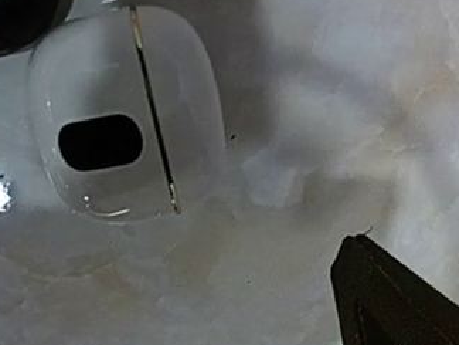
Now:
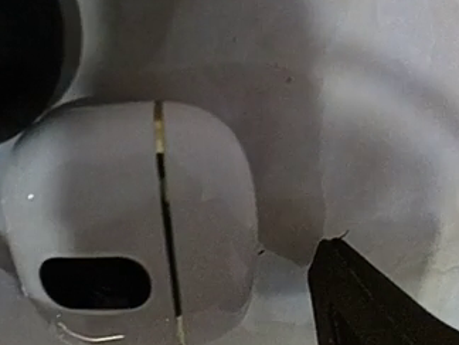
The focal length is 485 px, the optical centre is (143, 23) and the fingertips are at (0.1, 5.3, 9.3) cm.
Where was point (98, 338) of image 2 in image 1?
[112, 213]
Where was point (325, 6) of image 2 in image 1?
out of view
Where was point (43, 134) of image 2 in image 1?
[53, 37]
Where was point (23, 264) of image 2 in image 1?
[45, 140]
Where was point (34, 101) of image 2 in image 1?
[46, 10]
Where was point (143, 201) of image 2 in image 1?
[130, 71]
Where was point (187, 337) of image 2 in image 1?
[180, 204]
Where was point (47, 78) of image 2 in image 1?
out of view
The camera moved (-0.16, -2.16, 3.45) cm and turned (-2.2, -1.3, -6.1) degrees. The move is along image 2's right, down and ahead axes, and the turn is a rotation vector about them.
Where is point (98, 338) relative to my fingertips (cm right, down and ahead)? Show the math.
Same point in image 1: (112, 213)
Lens distortion: too large to triangulate
Depth ≈ 7.7 cm
Right of the camera ≈ -0.8 cm
Down from the camera ≈ 5.9 cm
Offset = (right, down, depth) − fingertips = (-0.8, 5.9, 7.7) − (0.1, 5.3, 9.3) = (-0.9, 0.6, -1.6) cm
Between the fingers? yes
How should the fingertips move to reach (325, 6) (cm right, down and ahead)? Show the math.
Same point in image 1: out of view, so can't triangulate
Depth ≈ 8.7 cm
Right of the camera = (x − centre x) × depth / focal length = (325 − 143) × 8.7 / 485 = 3.3 cm
Down from the camera = (y − centre y) × depth / focal length = (6 − 23) × 8.7 / 485 = -0.3 cm
Offset = (right, down, depth) − fingertips = (3.3, -0.3, 8.7) − (0.1, 5.3, 9.3) = (3.2, -5.6, -0.6) cm
Between the fingers? no
